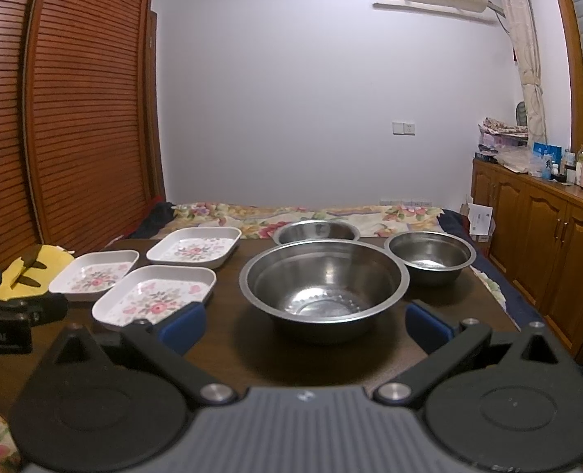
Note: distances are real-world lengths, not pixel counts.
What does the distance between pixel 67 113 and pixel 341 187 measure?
1.873 metres

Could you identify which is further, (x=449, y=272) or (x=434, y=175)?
(x=434, y=175)

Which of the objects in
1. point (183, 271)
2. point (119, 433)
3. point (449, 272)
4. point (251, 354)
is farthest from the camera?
point (183, 271)

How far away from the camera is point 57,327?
296mm

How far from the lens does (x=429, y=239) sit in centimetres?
42.2

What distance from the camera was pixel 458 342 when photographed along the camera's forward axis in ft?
0.238

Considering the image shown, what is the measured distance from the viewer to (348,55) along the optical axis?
189.7cm

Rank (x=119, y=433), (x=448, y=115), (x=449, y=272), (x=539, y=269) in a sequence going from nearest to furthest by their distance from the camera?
(x=119, y=433) → (x=449, y=272) → (x=539, y=269) → (x=448, y=115)

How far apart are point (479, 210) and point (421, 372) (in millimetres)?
2206

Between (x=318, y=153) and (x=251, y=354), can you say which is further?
(x=318, y=153)

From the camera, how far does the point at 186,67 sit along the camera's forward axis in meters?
2.066

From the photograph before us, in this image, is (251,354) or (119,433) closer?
(119,433)

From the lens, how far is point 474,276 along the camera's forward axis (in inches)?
14.73

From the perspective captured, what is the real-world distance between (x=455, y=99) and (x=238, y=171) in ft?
5.855

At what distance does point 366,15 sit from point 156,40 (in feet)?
5.691

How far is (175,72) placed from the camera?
2.089 meters

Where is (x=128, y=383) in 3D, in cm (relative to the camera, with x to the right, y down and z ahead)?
(-3.6, 3.2, 5.4)

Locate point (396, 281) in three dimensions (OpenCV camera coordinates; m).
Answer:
(0.108, 0.046, 0.297)

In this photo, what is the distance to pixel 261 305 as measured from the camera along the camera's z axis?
0.255 m

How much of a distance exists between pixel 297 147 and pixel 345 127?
1.282 ft

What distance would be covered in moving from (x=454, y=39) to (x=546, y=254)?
171.4cm

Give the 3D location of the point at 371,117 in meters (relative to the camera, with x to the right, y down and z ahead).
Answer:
(0.578, -0.869, 2.037)

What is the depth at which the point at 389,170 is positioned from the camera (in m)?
2.152
